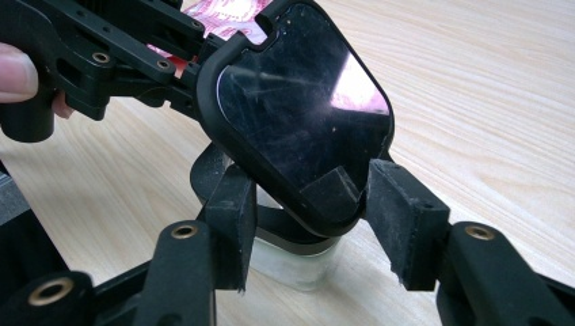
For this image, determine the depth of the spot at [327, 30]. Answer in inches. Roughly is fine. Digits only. 4
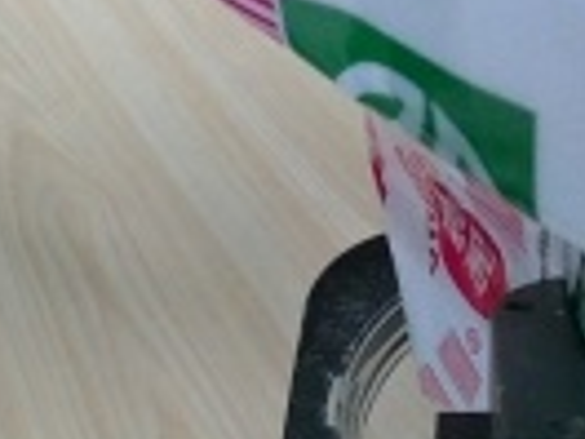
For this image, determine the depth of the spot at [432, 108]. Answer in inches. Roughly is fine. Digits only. 4
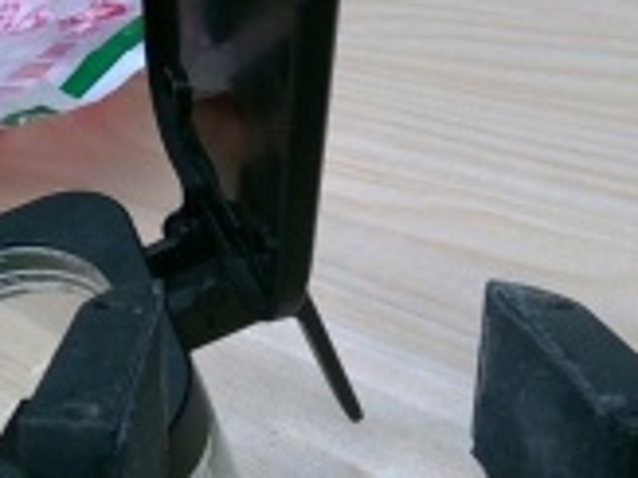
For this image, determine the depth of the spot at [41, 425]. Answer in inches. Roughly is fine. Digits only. 3
